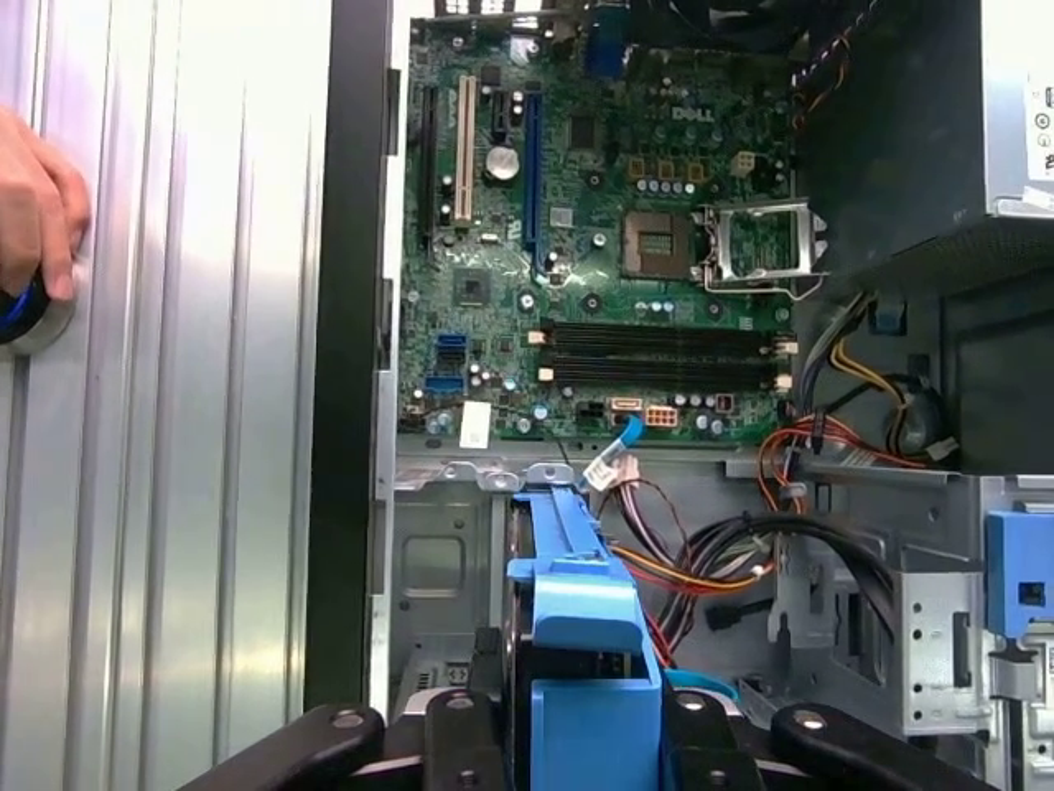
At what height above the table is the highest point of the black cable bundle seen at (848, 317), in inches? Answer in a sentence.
The top of the black cable bundle seen at (848, 317) is 1.0 inches above the table.
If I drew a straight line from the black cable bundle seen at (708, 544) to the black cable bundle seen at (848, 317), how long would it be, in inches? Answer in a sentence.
The distance separating the black cable bundle seen at (708, 544) and the black cable bundle seen at (848, 317) is roughly 6.4 inches.
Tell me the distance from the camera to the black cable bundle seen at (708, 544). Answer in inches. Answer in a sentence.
The camera's distance to the black cable bundle seen at (708, 544) comes out to 13.8 inches.
